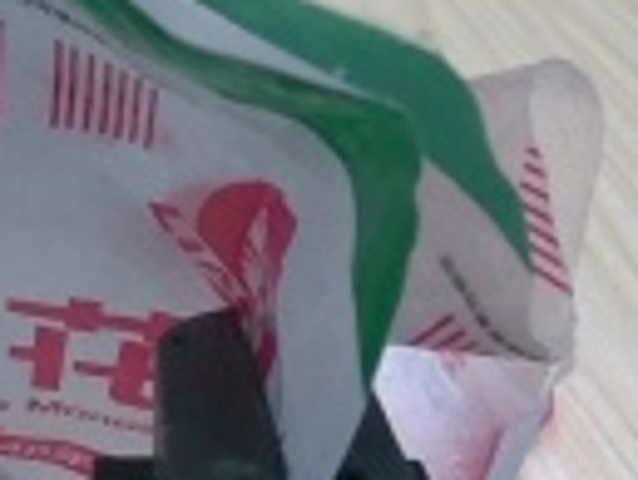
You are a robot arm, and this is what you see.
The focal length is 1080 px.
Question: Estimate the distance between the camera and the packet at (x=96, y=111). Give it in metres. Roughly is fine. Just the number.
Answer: 0.10

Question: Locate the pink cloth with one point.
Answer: not found

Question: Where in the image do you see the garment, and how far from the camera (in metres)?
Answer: not in view

